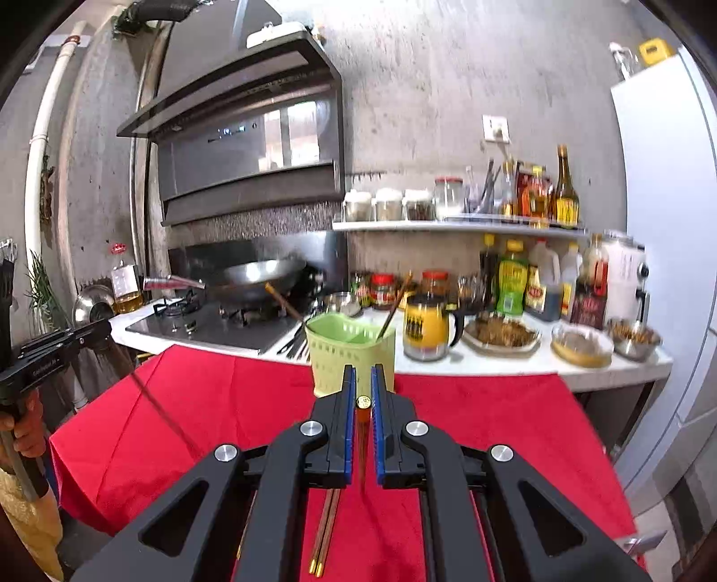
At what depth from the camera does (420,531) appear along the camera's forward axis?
0.733 feet

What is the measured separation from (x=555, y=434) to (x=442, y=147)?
2.744 feet

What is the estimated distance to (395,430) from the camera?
7.5 cm

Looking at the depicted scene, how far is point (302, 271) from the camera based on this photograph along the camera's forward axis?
2.684 feet

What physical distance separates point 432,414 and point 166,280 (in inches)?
28.49

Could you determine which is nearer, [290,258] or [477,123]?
[477,123]

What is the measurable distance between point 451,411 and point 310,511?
0.274m

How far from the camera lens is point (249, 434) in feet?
1.243

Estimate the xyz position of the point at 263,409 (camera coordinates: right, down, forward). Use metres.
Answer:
(-0.174, 0.182, 0.443)

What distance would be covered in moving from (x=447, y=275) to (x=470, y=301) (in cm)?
12.5

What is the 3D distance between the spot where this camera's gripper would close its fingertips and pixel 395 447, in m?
0.062

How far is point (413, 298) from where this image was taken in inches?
23.22

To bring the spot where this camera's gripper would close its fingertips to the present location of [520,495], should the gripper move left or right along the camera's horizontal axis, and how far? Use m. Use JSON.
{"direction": "right", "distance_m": 0.033}

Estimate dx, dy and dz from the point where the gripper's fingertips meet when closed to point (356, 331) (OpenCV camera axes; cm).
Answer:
(-1.0, 0.7, 34.9)

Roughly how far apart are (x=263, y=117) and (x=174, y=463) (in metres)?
1.030

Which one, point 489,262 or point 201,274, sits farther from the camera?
point 201,274

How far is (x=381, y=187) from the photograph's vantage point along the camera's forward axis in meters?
0.845

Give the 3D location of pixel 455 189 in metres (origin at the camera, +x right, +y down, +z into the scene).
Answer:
(0.270, -0.336, 0.710)

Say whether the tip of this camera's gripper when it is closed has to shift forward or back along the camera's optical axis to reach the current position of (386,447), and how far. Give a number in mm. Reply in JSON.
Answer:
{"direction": "back", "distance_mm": 62}

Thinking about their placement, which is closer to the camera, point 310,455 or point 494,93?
point 310,455

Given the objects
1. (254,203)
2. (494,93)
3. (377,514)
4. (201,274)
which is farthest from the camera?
(201,274)

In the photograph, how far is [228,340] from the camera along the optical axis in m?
0.698

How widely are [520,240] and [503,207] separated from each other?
0.136 metres

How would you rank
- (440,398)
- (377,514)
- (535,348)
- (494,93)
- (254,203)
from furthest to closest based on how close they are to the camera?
(254,203) → (494,93) → (535,348) → (440,398) → (377,514)

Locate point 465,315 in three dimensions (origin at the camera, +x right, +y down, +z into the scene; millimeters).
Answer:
(321, 28, 810)

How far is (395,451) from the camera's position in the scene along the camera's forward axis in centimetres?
6.6

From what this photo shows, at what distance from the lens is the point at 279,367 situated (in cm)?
57.7
